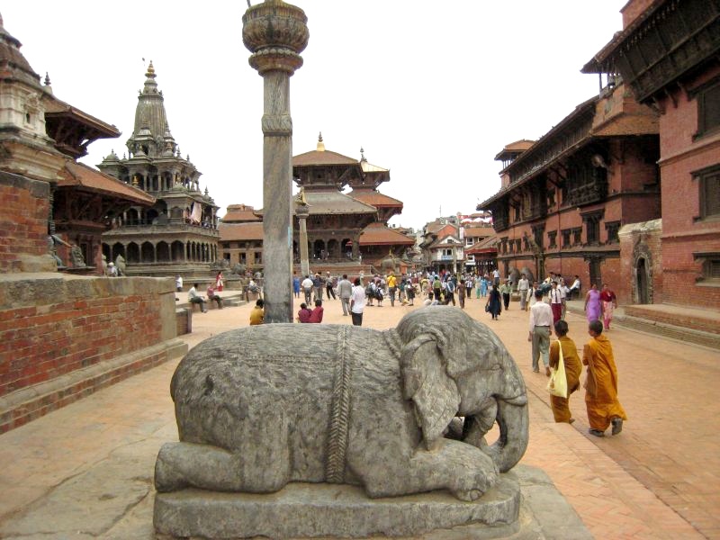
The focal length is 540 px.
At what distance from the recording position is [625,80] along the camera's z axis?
16500 mm

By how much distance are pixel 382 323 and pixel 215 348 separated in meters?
12.6

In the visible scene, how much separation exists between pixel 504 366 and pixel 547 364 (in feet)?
21.3

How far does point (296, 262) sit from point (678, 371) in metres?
34.1

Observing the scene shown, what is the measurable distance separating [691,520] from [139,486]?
358cm

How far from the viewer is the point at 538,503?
9.72 feet

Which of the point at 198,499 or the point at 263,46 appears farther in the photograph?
the point at 263,46

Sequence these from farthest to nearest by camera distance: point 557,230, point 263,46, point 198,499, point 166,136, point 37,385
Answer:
point 166,136 → point 557,230 → point 263,46 → point 37,385 → point 198,499

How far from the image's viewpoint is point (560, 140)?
1079 inches

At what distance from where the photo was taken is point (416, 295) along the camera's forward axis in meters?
30.2

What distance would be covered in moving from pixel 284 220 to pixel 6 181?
4.25 m

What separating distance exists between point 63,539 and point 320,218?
127 feet

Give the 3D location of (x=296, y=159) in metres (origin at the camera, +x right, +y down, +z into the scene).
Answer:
(-5.27, -9.15, 44.59)

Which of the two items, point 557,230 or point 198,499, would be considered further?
point 557,230

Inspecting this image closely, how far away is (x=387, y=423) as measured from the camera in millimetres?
2570

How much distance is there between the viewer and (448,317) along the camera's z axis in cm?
276

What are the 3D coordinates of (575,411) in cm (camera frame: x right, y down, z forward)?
(260, 171, 648)

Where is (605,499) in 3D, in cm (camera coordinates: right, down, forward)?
(165, 154, 361)

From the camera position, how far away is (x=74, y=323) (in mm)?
6242

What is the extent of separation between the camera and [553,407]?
5.84 metres

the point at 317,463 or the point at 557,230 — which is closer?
the point at 317,463

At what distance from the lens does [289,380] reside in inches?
104

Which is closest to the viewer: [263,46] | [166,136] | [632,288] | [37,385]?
[37,385]
